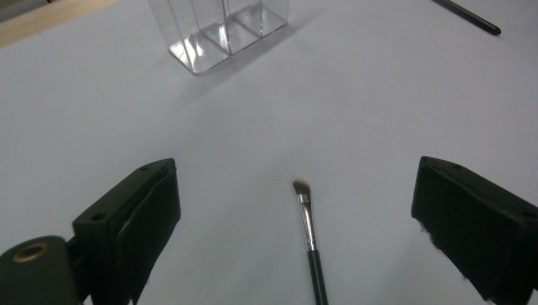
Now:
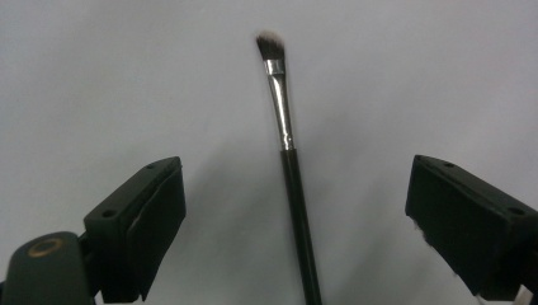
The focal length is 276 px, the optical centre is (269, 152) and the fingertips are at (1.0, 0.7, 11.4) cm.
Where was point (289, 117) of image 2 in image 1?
[314, 230]
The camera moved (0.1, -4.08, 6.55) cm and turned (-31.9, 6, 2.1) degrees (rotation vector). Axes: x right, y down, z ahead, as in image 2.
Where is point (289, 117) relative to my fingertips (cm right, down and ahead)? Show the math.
Same point in image 1: (314, 230)
Lens distortion: small
Without the rotation = (314, 230) rotated by (31.9, -6, -2.1) degrees = (284, 71)
Shift in y = 71 - 117 = -46 px
Pixels from centre = 71 - 152 = -81 px
Depth = (focal length × move down - pixels from centre × move ahead) / shift = (276 × (-4.08) - (-81) × 6.55) / (-46) = (-1126.08 - (-530.55)) / (-46) = -595.53 / (-46) = 12.9 cm
Right of the camera = (x - centre x) × depth / focal length = (289 - 269) × 12.9 / 276 = 0.9 cm
Down from the camera = (y - centre y) × depth / focal length = (117 - 152) × 12.9 / 276 = -1.6 cm
From the fingertips = (right, down, depth) - fingertips = (0.9, -1.6, 12.9) - (1.0, 0.7, 11.4) = (-0.1, -2.3, 1.5) cm
Would the fingertips close on that exact spot? no
